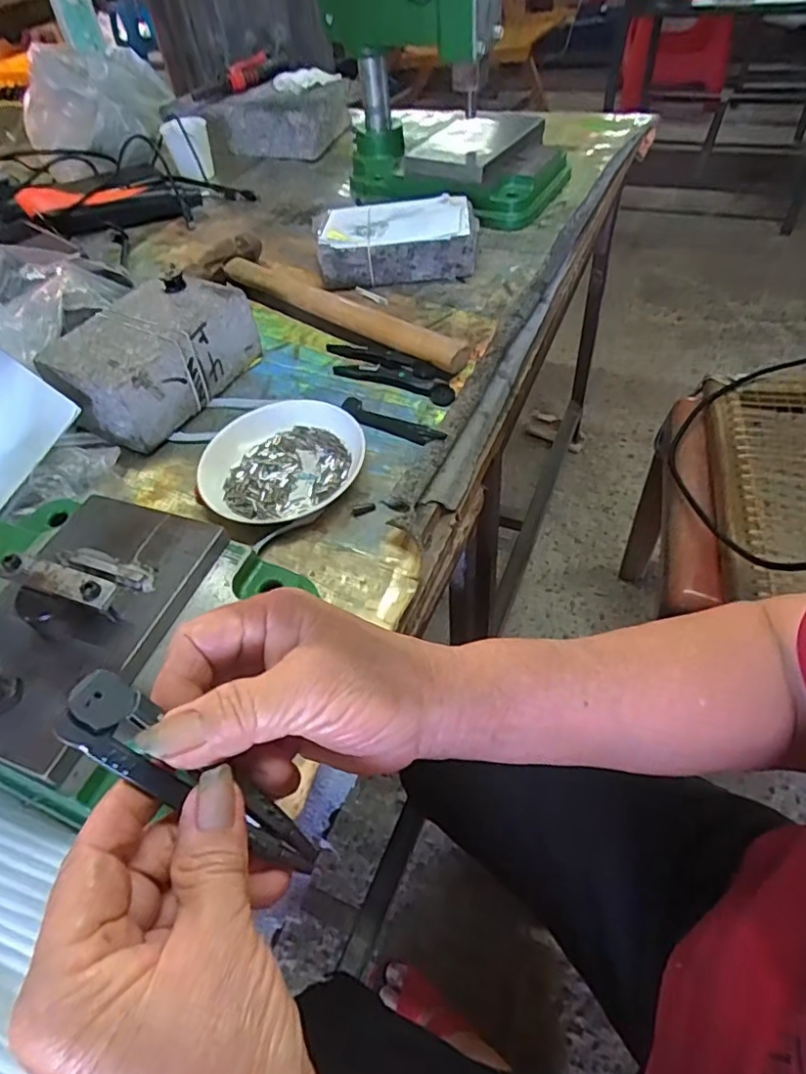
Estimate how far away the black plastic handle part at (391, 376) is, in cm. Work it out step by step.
Edge pixels: (328, 352), (454, 391)
Real span ≈ 11.0 cm
Span in the image = √((454 - 328)² + (391 - 352)²) = 132 px
Focal length ≈ 600 px
Depth = focal length · real span / span in the image = 600 · 11.0 / 132 = 50.0 cm
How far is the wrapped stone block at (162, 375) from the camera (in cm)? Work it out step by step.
Edge pixels: (80, 425), (245, 294)
Real span ≈ 17.3 cm
Span in the image = √((245 - 80)² + (425 - 294)²) = 211 px
Depth = focal length · real span / span in the image = 600 · 17.3 / 211 = 49.2 cm
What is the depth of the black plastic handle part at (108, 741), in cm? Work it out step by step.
Edge pixels: (67, 695), (317, 853)
Real span ≈ 10.0 cm
Span in the image = √((317 - 67)² + (853 - 695)²) = 296 px
Depth = focal length · real span / span in the image = 600 · 10.0 / 296 = 20.3 cm
